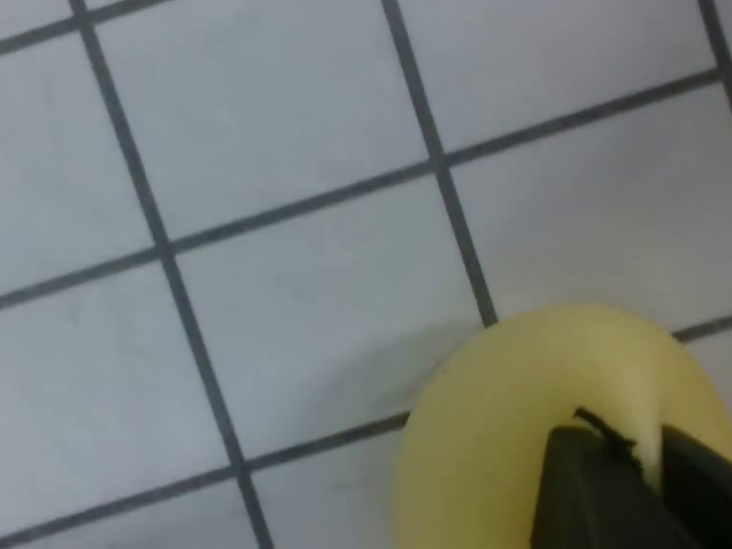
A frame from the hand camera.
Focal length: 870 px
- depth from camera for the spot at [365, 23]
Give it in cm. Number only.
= 13.9
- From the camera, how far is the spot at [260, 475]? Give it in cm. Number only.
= 14.5
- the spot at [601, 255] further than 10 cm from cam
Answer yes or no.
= Yes.
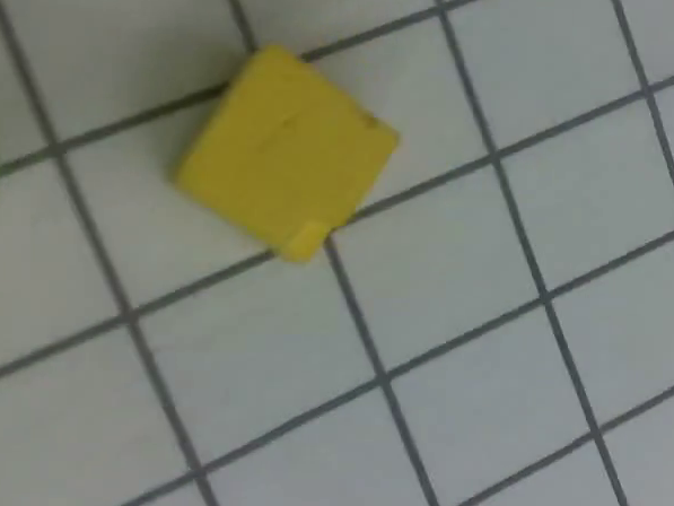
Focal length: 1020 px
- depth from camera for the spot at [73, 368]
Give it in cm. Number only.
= 24.1
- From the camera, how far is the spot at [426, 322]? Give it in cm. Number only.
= 25.6
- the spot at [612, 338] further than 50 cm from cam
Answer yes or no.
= No.
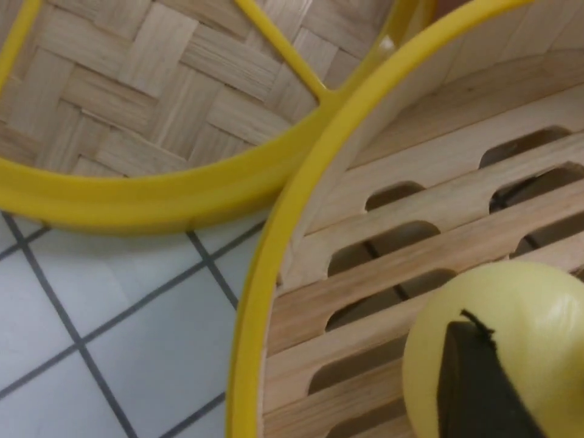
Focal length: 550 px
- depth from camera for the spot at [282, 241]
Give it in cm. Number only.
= 12.3
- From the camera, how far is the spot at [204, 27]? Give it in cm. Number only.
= 17.5
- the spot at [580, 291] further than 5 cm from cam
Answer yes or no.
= Yes.
